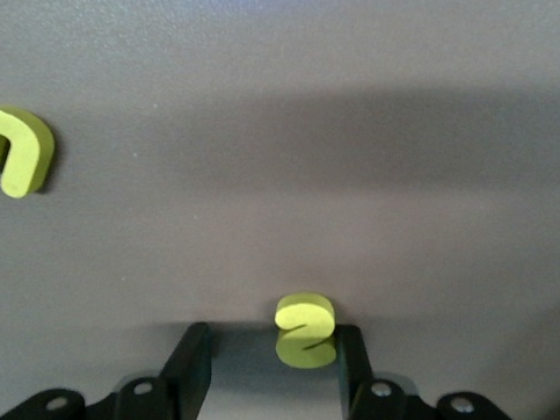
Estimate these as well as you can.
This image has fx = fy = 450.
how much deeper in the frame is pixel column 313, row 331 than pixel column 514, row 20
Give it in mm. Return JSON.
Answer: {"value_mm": 29}
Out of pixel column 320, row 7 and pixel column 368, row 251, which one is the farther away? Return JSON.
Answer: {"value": "pixel column 368, row 251"}
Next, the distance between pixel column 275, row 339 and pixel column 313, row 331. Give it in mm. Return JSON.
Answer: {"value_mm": 18}
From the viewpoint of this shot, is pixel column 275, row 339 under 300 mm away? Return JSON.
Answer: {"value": true}
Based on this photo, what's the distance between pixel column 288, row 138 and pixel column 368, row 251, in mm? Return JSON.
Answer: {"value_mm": 45}
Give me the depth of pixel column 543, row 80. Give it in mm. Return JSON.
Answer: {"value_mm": 124}
